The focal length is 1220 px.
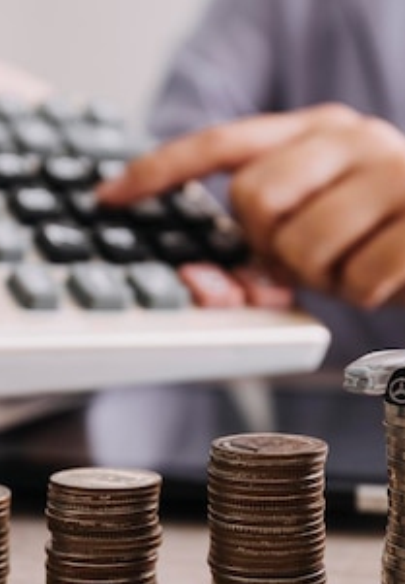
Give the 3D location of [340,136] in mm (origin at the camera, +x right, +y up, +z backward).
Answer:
(78, 87, -703)

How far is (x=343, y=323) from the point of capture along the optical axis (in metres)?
1.13

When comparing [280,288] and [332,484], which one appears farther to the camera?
[280,288]

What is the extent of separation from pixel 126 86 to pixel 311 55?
405 millimetres

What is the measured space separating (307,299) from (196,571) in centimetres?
69

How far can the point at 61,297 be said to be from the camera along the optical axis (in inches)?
23.0

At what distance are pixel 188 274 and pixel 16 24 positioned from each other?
1.01m

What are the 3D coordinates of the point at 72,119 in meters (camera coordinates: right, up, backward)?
(-0.08, 0.11, -0.80)

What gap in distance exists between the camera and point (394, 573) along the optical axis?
35cm

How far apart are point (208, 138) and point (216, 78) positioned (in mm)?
456

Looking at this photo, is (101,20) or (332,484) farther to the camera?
(101,20)

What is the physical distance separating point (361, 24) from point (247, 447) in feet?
2.81

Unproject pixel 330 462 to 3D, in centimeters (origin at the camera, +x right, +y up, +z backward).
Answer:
(6, -8, -58)

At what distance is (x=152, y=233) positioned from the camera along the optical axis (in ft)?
2.28

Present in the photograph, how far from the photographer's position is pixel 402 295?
71 centimetres

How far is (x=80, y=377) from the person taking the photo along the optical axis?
1.79ft

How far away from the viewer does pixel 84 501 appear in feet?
1.25

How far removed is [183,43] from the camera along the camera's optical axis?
1.22m

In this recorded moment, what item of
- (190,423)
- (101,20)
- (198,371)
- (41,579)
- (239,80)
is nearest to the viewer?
(41,579)

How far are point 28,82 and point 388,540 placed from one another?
0.68 m

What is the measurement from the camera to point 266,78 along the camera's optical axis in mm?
1242

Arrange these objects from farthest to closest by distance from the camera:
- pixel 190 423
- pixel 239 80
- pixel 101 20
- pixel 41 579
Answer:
pixel 101 20, pixel 239 80, pixel 190 423, pixel 41 579

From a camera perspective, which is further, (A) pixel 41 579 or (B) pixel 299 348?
(B) pixel 299 348
